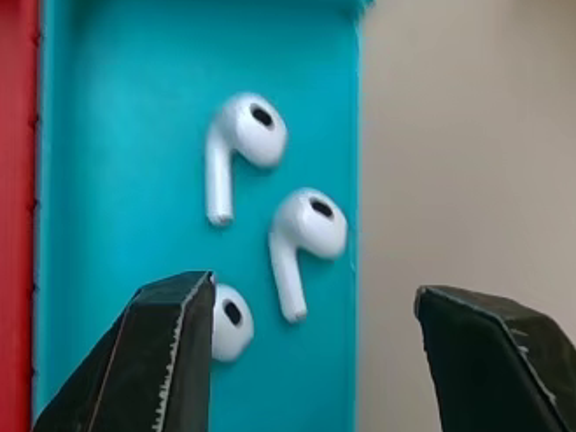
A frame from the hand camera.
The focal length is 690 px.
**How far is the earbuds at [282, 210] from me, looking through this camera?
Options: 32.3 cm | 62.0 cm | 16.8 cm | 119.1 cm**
16.8 cm

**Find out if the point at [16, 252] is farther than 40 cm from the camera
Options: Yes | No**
No

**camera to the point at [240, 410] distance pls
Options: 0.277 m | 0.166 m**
0.166 m

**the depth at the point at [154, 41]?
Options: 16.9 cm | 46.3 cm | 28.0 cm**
16.9 cm

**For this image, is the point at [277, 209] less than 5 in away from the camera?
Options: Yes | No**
No

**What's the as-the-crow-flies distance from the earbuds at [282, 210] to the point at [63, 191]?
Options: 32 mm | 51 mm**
51 mm

